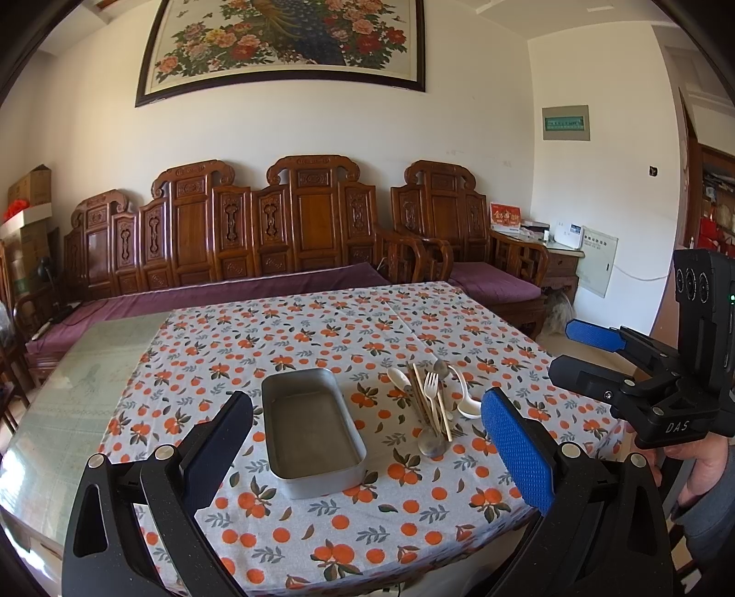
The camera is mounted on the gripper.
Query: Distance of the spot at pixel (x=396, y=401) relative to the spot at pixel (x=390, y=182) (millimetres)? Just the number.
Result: 1474
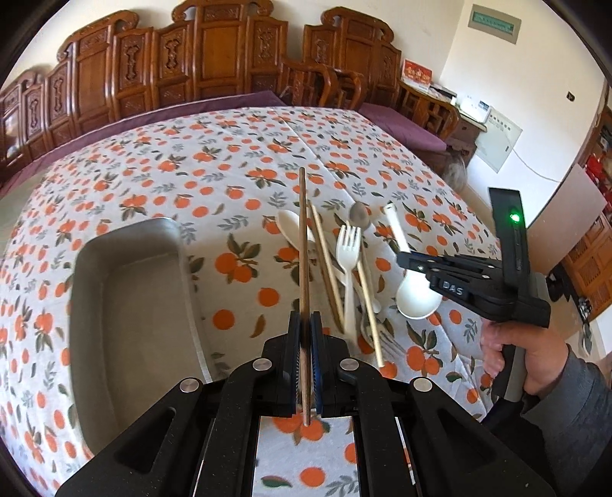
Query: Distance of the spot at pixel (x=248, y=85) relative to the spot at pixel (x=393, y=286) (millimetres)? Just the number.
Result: 1245
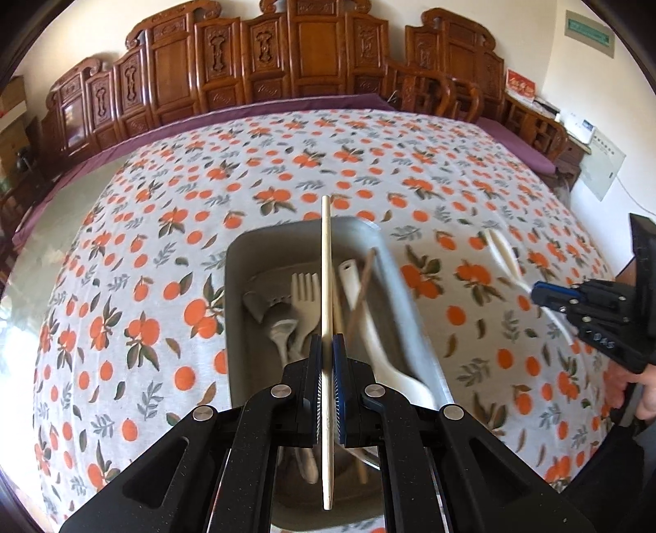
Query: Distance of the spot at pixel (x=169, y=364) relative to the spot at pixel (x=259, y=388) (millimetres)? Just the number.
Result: 87
